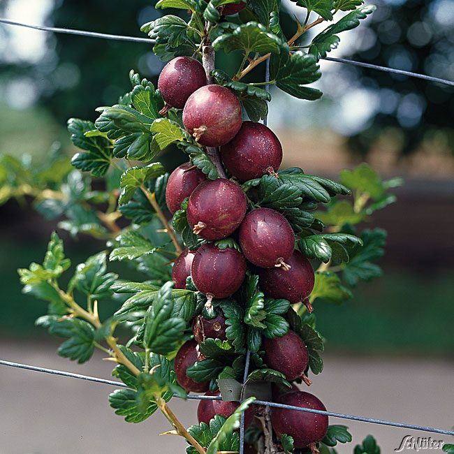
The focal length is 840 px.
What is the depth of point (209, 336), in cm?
35.6
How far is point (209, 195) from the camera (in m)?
0.337
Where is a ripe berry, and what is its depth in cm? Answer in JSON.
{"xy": [216, 209], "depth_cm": 33.4}
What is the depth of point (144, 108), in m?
0.360
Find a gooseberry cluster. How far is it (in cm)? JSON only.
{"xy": [249, 234], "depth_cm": 34.2}
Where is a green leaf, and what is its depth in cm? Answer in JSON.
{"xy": [163, 323], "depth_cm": 31.9}
